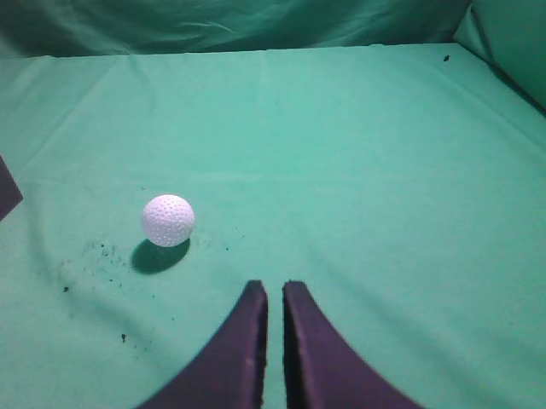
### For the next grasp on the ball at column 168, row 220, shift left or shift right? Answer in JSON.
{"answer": "left"}

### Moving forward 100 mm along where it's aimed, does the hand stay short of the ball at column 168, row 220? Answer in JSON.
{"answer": true}

